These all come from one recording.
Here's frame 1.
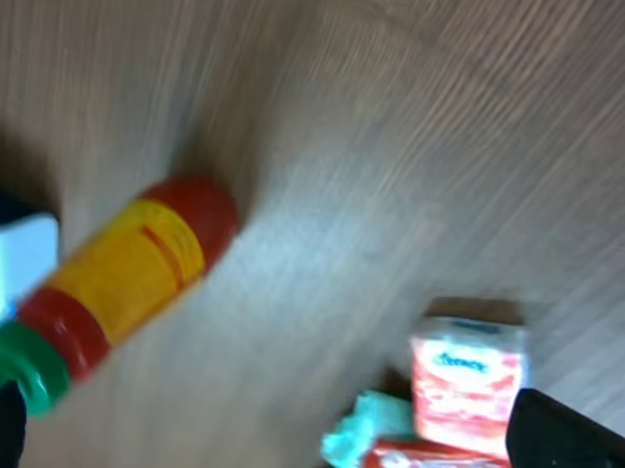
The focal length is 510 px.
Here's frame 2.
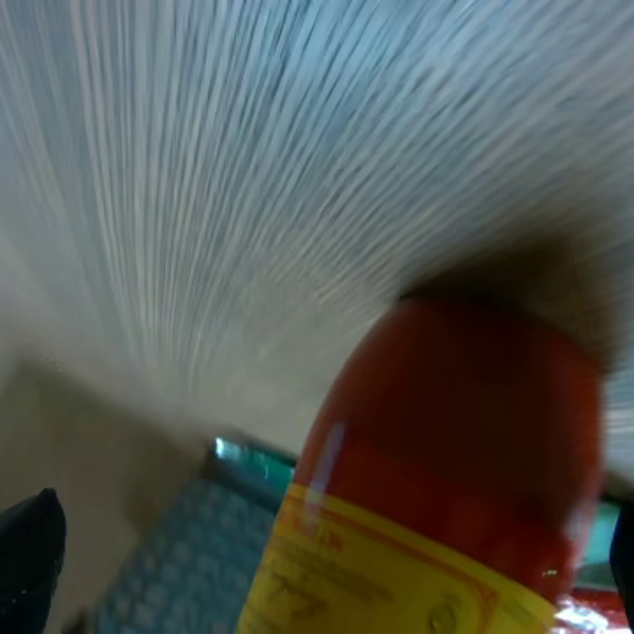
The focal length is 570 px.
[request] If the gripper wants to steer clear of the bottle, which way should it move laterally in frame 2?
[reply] Left
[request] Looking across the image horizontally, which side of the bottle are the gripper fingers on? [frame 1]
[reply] Right
